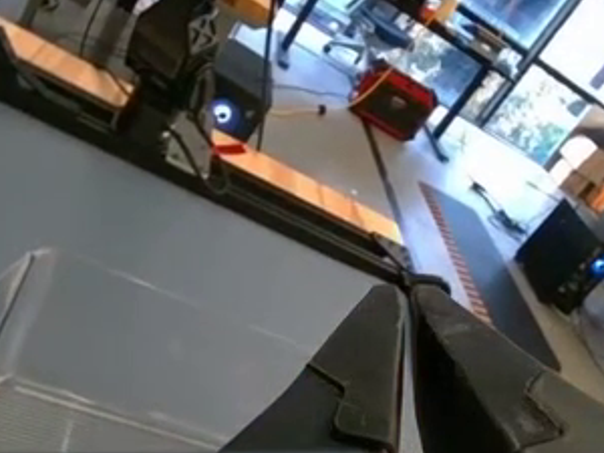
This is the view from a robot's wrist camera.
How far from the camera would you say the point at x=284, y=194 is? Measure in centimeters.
That's 83.2 centimeters.
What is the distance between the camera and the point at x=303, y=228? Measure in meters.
I'd say 0.793 meters.
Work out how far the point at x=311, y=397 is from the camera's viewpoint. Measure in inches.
Roughly 2.7 inches from the viewpoint.
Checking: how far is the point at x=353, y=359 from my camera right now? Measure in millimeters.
Roughly 77 millimeters.
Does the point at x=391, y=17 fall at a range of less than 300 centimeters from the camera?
no
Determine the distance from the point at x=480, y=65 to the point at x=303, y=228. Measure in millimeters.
Estimated: 4091 millimeters.
